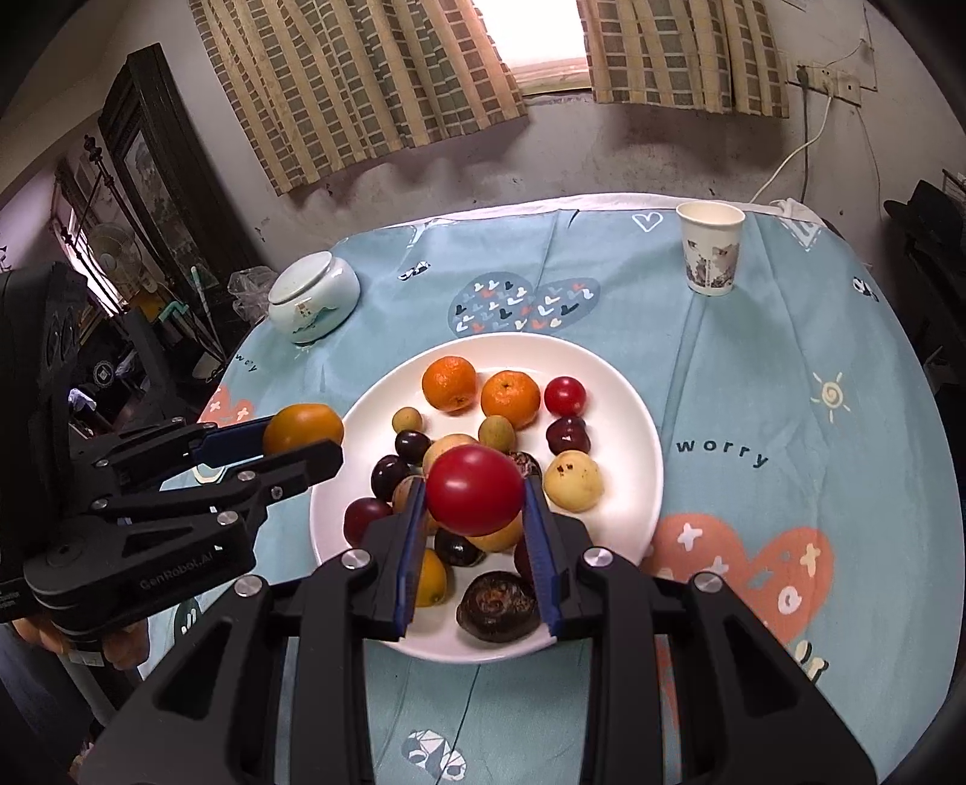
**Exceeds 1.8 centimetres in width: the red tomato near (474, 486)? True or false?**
true

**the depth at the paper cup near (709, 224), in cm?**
25.7 centimetres

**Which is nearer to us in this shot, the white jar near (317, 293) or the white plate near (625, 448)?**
the white plate

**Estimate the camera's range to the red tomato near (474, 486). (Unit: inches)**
4.2 inches

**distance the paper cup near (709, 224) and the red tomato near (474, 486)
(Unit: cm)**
31.0 centimetres

